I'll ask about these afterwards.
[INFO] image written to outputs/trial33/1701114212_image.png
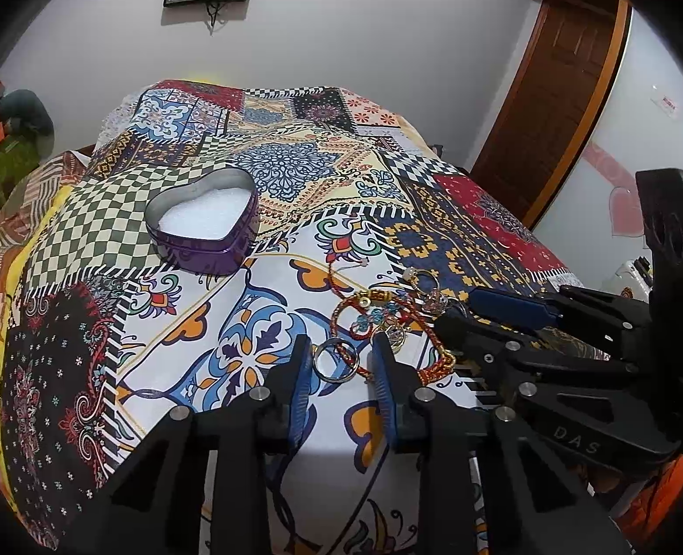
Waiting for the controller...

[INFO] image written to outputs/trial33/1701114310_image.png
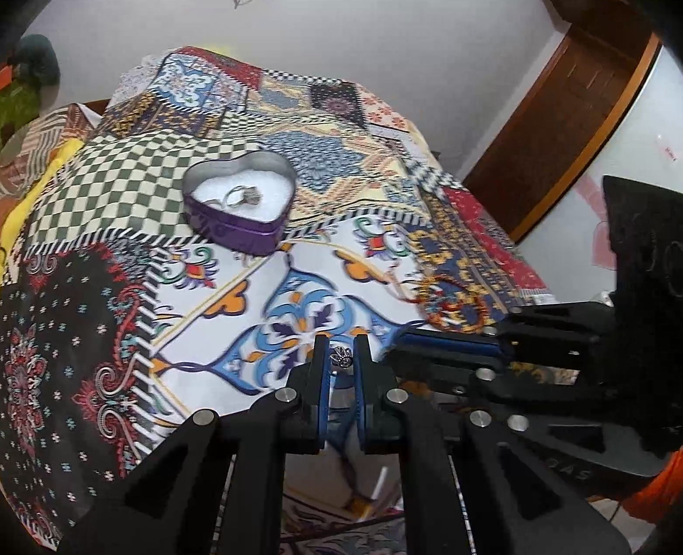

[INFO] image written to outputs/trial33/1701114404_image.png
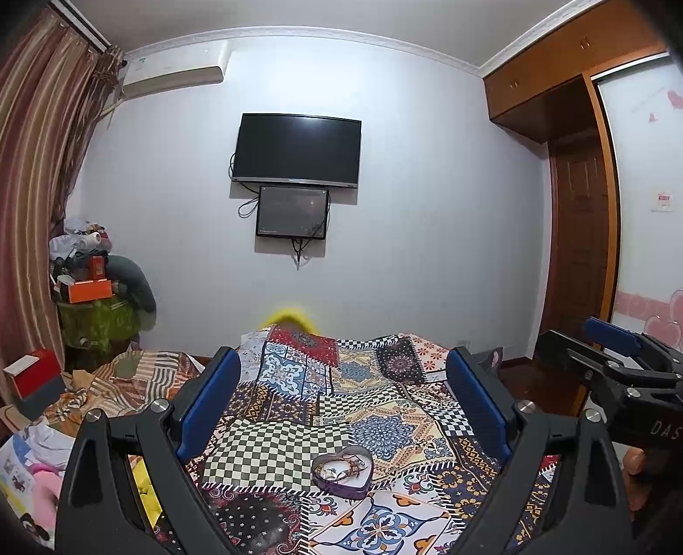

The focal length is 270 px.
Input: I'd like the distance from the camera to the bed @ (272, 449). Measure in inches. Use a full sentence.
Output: The bed @ (272, 449) has a depth from the camera of 15.7 inches.
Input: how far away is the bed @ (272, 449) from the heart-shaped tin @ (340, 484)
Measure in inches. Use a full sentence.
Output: Taking depth into account, the heart-shaped tin @ (340, 484) and the bed @ (272, 449) are 5.7 inches apart.
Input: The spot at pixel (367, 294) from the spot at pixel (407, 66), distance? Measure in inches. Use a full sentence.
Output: Taking depth into account, the spot at pixel (367, 294) and the spot at pixel (407, 66) are 67.2 inches apart.
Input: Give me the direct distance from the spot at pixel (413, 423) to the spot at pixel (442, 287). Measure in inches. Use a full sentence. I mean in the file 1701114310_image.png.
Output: The direct distance between the spot at pixel (413, 423) and the spot at pixel (442, 287) works out to 5.9 inches.
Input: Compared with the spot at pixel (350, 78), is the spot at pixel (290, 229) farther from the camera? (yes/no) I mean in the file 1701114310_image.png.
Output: No.
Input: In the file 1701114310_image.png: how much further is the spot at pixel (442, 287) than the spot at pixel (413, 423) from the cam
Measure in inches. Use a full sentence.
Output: Relative to the camera, the spot at pixel (442, 287) is deeper than the spot at pixel (413, 423) by 5.2 inches.
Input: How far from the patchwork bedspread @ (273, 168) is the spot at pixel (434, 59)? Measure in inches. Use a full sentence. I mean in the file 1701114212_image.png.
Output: A string stretched from the spot at pixel (434, 59) to the patchwork bedspread @ (273, 168) would measure 66.3 inches.
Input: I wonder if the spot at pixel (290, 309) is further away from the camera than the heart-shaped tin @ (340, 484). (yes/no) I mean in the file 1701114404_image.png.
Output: Yes.
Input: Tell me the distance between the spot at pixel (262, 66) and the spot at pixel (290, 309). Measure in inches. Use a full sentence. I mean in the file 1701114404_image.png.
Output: The 3D distance between the spot at pixel (262, 66) and the spot at pixel (290, 309) comes to 65.5 inches.
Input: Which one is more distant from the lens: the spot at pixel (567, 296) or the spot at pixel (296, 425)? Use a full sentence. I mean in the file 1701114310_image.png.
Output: Comparing how far the spot at pixel (567, 296) and the spot at pixel (296, 425) are from the camera, the farther is the spot at pixel (567, 296).
